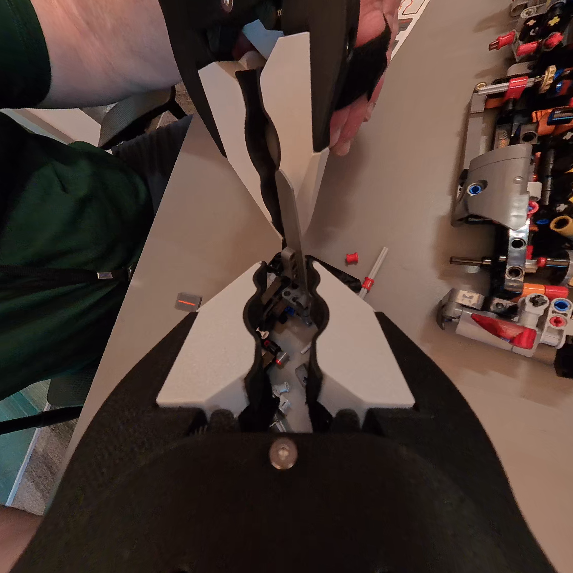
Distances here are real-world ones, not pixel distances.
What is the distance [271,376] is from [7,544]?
0.27 meters

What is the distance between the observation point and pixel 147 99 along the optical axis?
49.8 cm

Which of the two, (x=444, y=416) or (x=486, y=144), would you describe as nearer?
(x=444, y=416)

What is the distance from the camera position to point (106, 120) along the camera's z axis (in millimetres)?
568

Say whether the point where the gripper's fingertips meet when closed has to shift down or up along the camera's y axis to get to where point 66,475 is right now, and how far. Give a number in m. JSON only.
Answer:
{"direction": "down", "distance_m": 0.053}

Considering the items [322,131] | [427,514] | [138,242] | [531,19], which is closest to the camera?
[427,514]

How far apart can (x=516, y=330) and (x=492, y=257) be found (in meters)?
0.06

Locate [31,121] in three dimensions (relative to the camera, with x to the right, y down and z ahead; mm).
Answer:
(-1246, -806, 1173)

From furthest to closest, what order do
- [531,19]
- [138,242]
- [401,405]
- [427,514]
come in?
[138,242] > [531,19] > [401,405] > [427,514]

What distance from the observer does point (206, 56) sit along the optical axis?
0.11m

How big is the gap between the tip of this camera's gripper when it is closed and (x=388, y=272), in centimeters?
7.9

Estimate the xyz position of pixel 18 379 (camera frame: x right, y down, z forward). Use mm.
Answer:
(-278, 97, 249)

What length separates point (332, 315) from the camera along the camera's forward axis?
0.301 ft

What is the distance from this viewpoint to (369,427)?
6.4cm

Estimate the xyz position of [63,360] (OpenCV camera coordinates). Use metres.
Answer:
(-0.267, 0.089, 0.288)

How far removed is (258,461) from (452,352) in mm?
152

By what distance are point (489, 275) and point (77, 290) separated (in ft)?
1.28

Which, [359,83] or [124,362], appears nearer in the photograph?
[359,83]

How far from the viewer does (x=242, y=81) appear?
0.366ft

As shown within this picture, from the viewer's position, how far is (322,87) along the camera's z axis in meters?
0.10

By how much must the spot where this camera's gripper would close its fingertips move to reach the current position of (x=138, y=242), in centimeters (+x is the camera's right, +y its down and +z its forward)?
(-20.9, -4.6, 18.5)

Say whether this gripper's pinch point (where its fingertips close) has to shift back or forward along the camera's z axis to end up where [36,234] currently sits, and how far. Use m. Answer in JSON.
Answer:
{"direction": "forward", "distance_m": 0.098}

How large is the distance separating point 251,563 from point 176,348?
0.06 metres

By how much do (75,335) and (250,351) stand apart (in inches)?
12.37

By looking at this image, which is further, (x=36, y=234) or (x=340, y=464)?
(x=36, y=234)

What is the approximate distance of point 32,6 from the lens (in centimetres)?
21.8

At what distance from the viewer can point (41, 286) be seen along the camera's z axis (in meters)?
0.25
